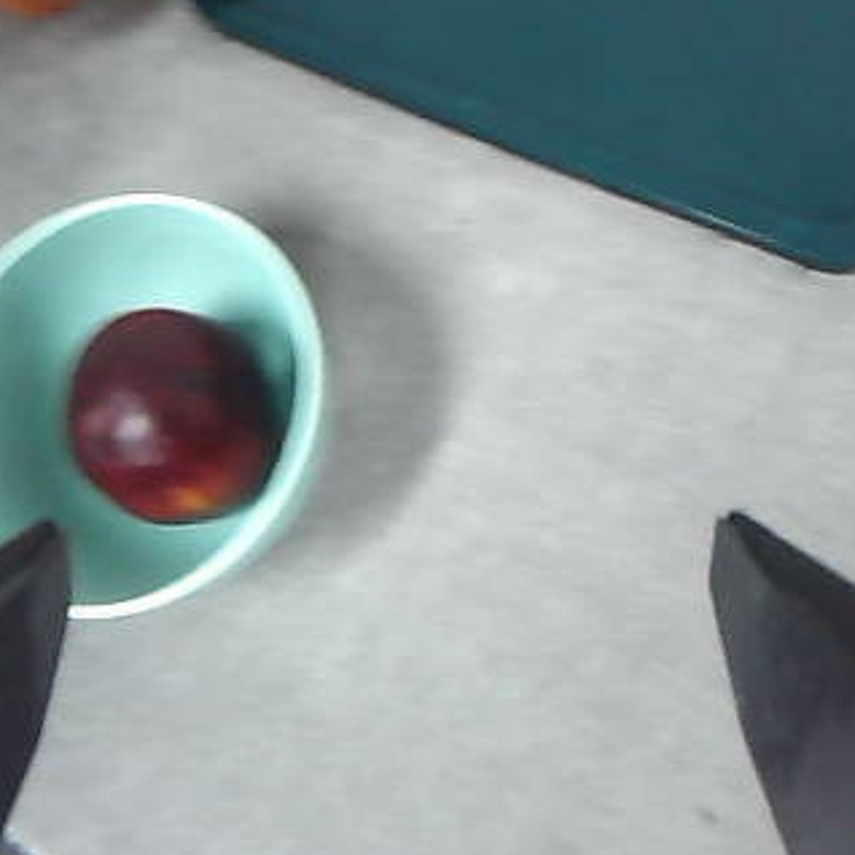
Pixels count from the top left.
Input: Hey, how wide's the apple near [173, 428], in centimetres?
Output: That'd be about 5.8cm.
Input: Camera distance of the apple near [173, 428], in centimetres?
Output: About 33.0cm.
